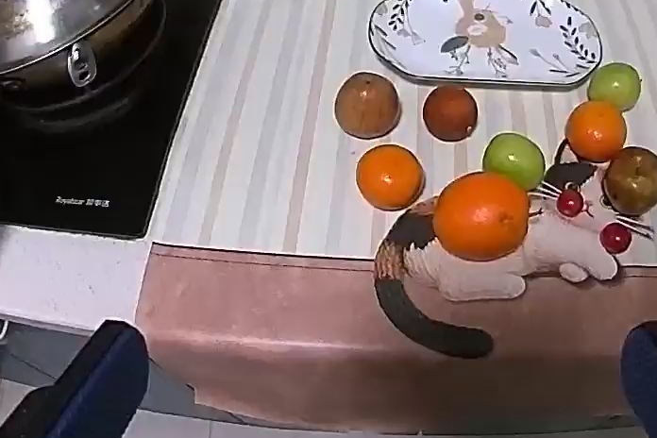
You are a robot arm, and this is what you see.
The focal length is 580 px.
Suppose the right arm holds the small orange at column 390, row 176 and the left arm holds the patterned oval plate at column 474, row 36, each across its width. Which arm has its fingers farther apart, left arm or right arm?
Left arm
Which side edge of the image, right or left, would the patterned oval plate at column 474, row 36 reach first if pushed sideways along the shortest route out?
Right
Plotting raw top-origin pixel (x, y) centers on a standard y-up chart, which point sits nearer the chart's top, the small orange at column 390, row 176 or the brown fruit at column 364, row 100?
The small orange
